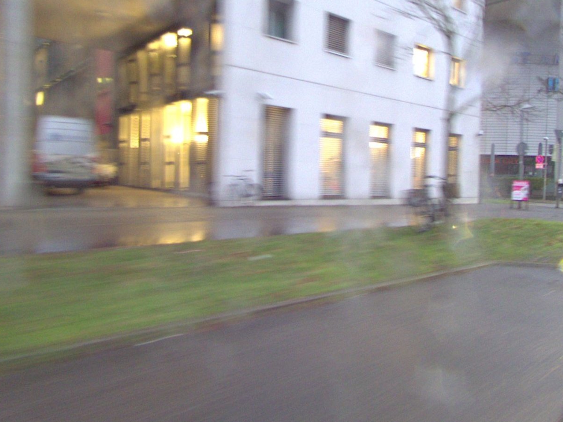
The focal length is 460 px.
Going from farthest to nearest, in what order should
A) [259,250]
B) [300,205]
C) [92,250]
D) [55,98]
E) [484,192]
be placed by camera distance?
[55,98], [484,192], [300,205], [259,250], [92,250]

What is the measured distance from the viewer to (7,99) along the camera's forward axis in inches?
417

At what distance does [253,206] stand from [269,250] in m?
7.25

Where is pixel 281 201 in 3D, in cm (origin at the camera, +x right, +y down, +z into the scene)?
(0, -29, 1509)

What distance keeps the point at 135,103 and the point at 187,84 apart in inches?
186

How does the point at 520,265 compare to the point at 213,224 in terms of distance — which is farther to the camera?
the point at 213,224

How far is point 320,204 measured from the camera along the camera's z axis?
16.0 metres

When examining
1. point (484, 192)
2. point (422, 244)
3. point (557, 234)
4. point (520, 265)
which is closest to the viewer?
point (520, 265)

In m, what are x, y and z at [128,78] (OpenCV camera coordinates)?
(-7.92, -6.55, 23.36)

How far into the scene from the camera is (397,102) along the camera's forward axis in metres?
18.6

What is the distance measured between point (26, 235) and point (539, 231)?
10303mm

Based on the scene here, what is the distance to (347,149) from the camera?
1709cm

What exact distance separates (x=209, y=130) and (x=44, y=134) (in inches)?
222

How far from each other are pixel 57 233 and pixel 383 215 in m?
8.79

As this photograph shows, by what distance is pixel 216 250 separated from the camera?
21.4ft

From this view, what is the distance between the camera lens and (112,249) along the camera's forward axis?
626cm

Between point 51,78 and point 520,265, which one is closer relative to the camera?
point 520,265

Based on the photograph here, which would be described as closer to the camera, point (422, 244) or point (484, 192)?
point (422, 244)

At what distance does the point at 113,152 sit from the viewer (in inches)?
855

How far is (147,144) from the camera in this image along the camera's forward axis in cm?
2150

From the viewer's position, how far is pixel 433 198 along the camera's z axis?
31.6 feet

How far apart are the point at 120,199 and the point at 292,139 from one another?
5.81 meters

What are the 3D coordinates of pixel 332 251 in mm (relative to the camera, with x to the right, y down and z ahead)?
(778, 595, 7195)
